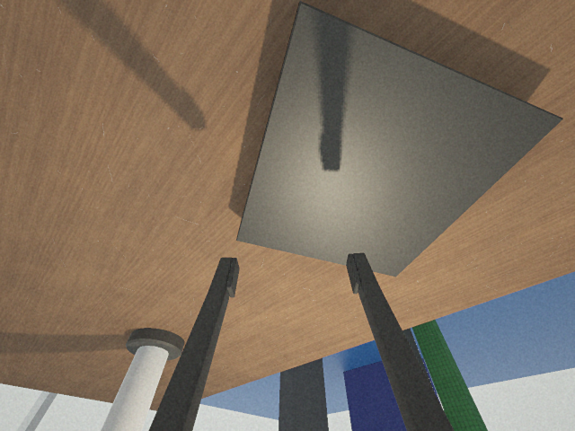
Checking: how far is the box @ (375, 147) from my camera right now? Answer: 14.9 cm
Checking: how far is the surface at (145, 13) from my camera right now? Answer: 13.2 cm
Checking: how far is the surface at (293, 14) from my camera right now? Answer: 13.1 cm
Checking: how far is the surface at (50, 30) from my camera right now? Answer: 13.7 cm
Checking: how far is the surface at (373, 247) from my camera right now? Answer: 20.9 cm
